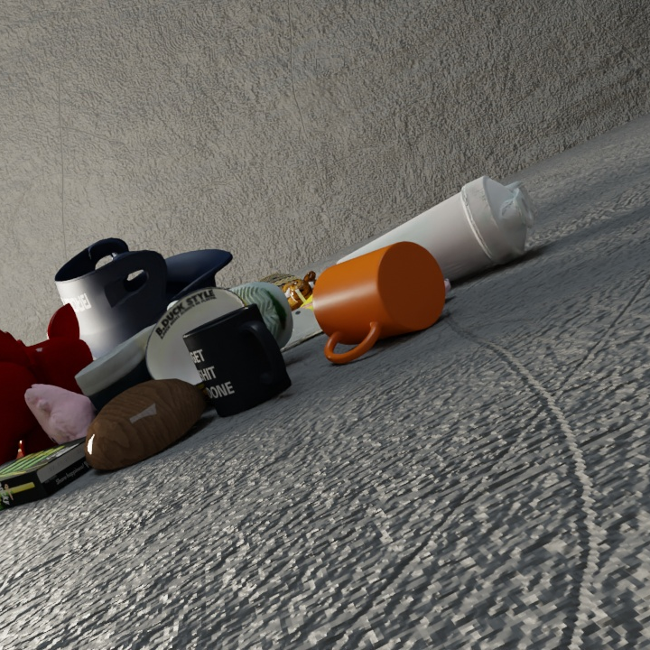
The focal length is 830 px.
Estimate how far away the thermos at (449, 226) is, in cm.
90.8
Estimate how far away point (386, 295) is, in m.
0.696
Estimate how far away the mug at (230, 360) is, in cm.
71.4
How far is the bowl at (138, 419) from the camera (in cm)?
72.6
